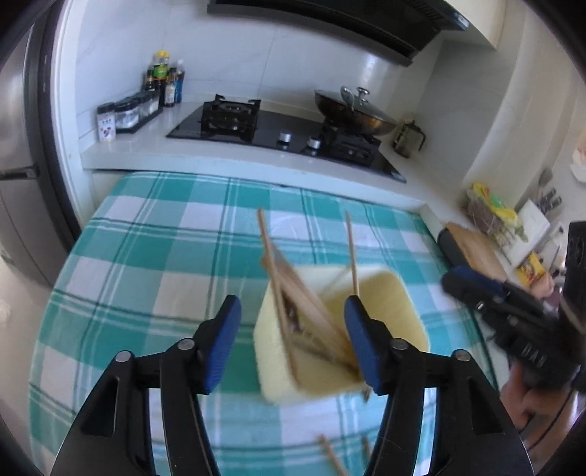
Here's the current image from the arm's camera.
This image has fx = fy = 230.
estimated 3D distance, the point at (410, 170) to the point at (258, 237)	74.7 cm.
nearer of the point at (258, 237) and the point at (275, 76)	The point at (258, 237).
the point at (237, 393) camera depth	22.6 cm.
farther item, the point at (288, 138) vs the point at (410, 170)	The point at (410, 170).
the point at (143, 88) depth estimate	58.8 cm.
the point at (300, 142) observed depth	65.2 cm.
